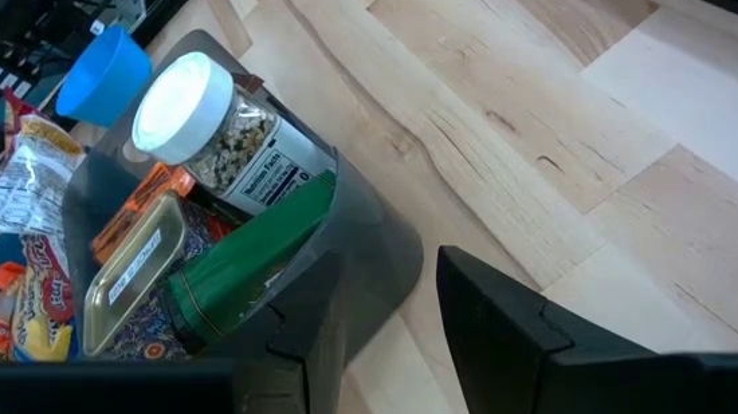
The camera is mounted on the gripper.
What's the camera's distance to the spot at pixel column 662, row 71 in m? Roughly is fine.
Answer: Seen from the camera, the spot at pixel column 662, row 71 lies at a depth of 0.18m.
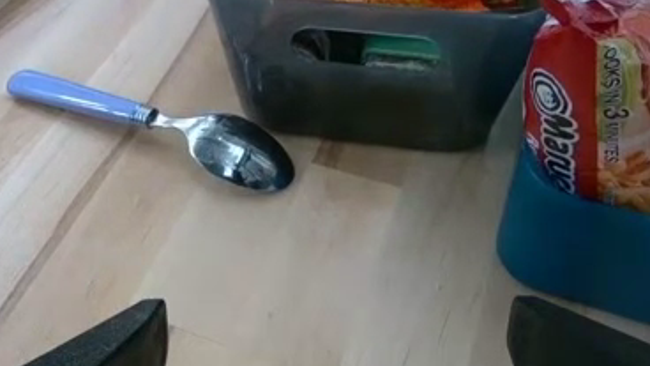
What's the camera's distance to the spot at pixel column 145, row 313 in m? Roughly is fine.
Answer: Seen from the camera, the spot at pixel column 145, row 313 lies at a depth of 0.09m.
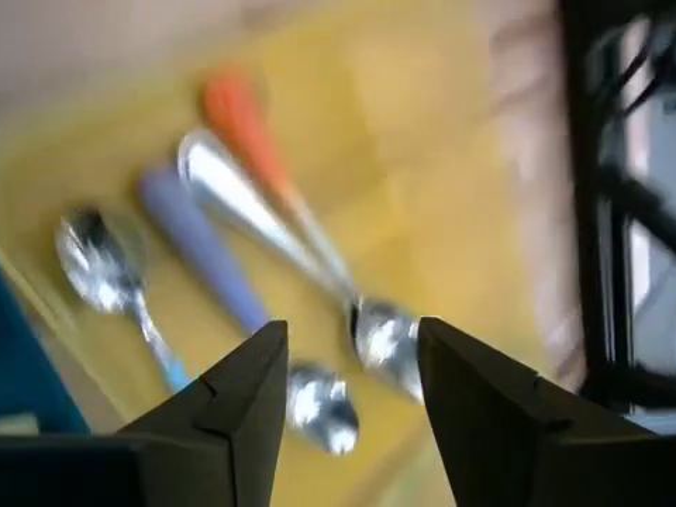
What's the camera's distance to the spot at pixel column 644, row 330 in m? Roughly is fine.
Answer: Seen from the camera, the spot at pixel column 644, row 330 lies at a depth of 0.53m.
